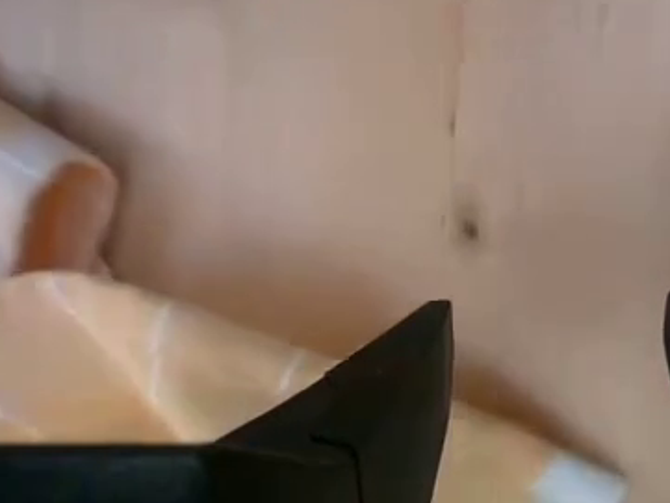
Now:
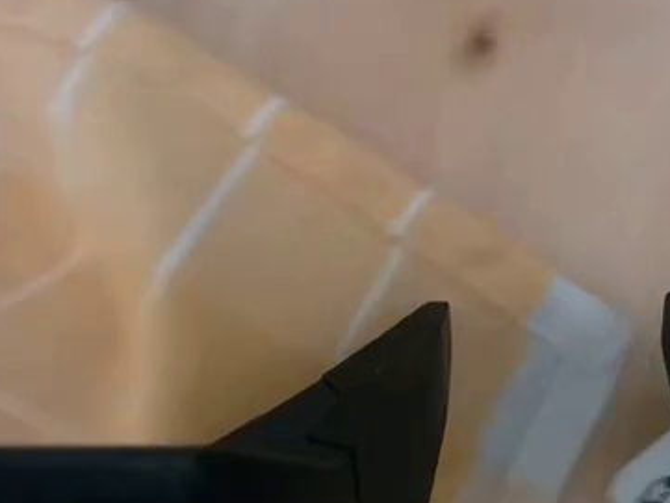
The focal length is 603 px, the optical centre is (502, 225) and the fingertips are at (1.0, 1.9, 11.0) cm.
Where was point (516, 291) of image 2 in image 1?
[522, 460]
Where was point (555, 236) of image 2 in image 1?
[559, 408]
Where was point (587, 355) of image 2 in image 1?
out of view
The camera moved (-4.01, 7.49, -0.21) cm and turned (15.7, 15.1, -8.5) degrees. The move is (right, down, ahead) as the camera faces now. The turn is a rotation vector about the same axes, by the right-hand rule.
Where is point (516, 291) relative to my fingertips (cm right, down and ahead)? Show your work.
Same point in image 1: (522, 460)
Lens distortion: small
Without the rotation = (522, 460) rotated by (-15.7, -15.1, 8.5) degrees = (292, 681)
Disparity in y = 681 - 291 = 390 px
Pixels from centre = 681 - 225 = 456 px
Depth = (focal length · move down - pixels from centre · move ahead) / disparity = (603 · 7.49 - 456 · (-0.21)) / 390 = (4516.47 - (-95.76)) / 390 = 4612.23 / 390 = 11.8 cm
Right of the camera = (x - centre x) · depth / focal length = (516 - 502) · 11.8 / 603 = 0.3 cm
Down from the camera = (y - centre y) · depth / focal length = (291 - 225) · 11.8 / 603 = 1.3 cm
Offset = (right, down, depth) - fingertips = (0.3, 1.3, 11.8) - (1.0, 1.9, 11.0) = (-0.7, -0.6, 0.8) cm
Between the fingers? maybe
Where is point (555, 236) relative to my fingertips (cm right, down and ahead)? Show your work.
Same point in image 1: (559, 408)
Lens distortion: small
Without the rotation = (559, 408) rotated by (-15.7, -15.1, 8.5) degrees = (349, 611)
Disparity in y = 611 - 236 = 375 px
Pixels from centre = 611 - 225 = 386 px
Depth = (focal length · move down - pixels from centre · move ahead) / disparity = (603 · 7.49 - 386 · (-0.21)) / 375 = (4516.47 - (-81.06)) / 375 = 4597.53 / 375 = 12.3 cm
Right of the camera = (x - centre x) · depth / focal length = (555 - 502) · 12.3 / 603 = 1.1 cm
Down from the camera = (y - centre y) · depth / focal length = (236 - 225) · 12.3 / 603 = 0.2 cm
Offset = (right, down, depth) - fingertips = (1.1, 0.2, 12.3) - (1.0, 1.9, 11.0) = (0.1, -1.7, 1.3) cm
Between the fingers? no
